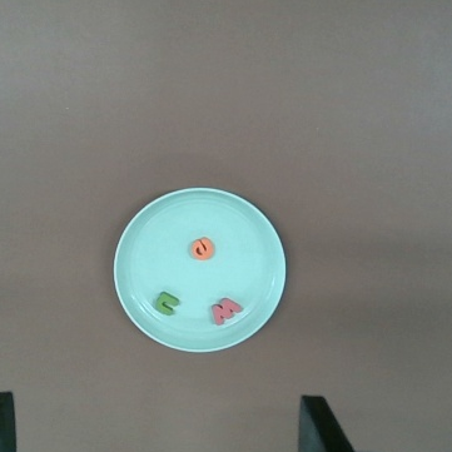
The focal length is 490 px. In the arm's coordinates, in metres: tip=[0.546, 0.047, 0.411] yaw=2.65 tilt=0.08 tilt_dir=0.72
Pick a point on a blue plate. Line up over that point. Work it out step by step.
Blue plate: at (155, 259)
Where the gripper would land: (190, 213)
Error right in the picture ≈ -0.043 m
Error up in the picture ≈ -0.056 m
Picture right, in the arm's axes = (cos(yaw), sin(yaw)) = (cos(2.65), sin(2.65)) = (-0.882, 0.472)
Picture up, in the arm's axes = (-sin(yaw), cos(yaw)) = (-0.472, -0.882)
Move = error right × picture right + error up × picture up = -0.043 × (-0.882, 0.472) + (-0.056) × (-0.472, -0.882) = (0.064, 0.029) m
Target = tip + move = (0.546, 0.047) + (0.064, 0.029) = (0.610, 0.076) m
Length of the move = √(0.064² + 0.029²) = 0.070 m
Lined up before moving (within 0.02 m)? 0.070 ≥ 0.02, so no
